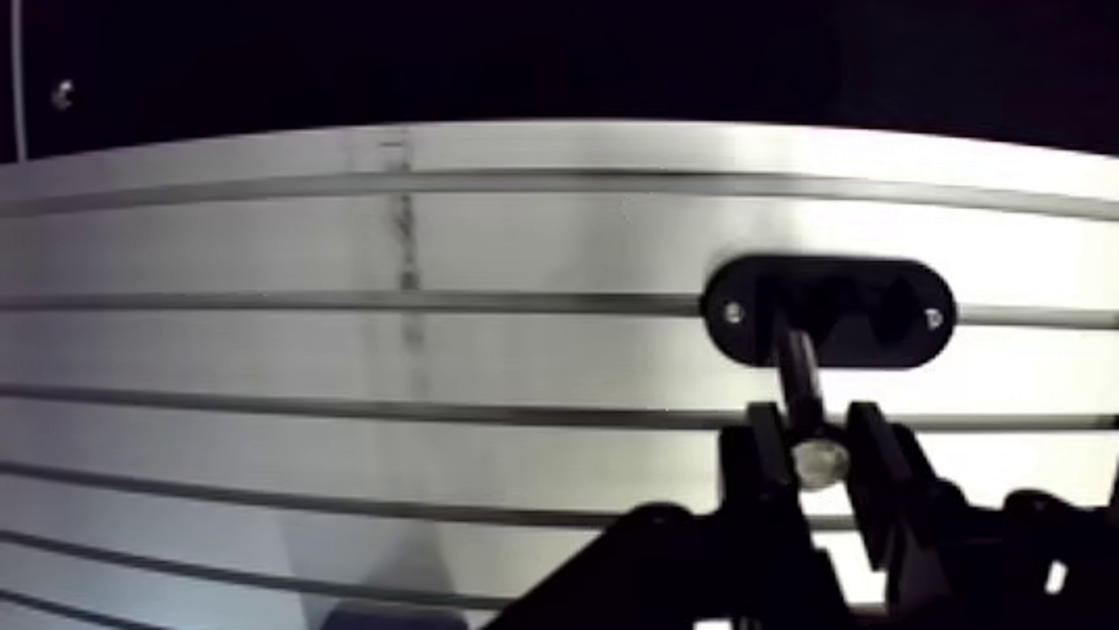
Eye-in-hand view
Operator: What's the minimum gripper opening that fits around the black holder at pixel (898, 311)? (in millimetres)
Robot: Approximately 43 mm.
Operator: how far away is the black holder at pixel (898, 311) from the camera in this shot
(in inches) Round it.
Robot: Somewhere near 12 in.
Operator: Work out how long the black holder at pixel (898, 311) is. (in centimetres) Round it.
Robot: About 11 cm, I think.
